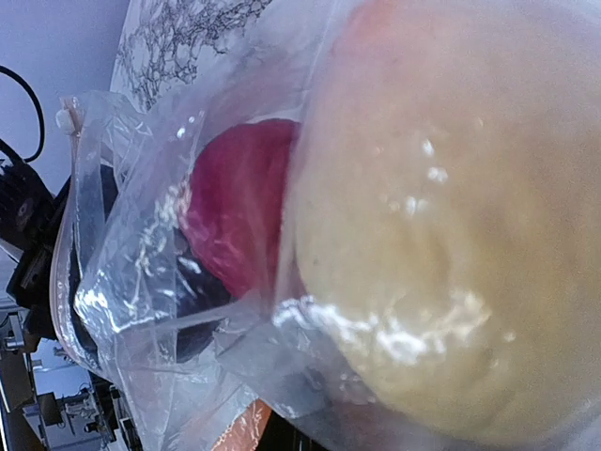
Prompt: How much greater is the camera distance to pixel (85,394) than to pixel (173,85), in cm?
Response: 231.3 cm

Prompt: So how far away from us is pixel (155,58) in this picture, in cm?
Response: 32.6 cm

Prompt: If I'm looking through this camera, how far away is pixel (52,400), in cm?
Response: 246.0 cm

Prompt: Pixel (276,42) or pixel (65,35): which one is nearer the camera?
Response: pixel (276,42)

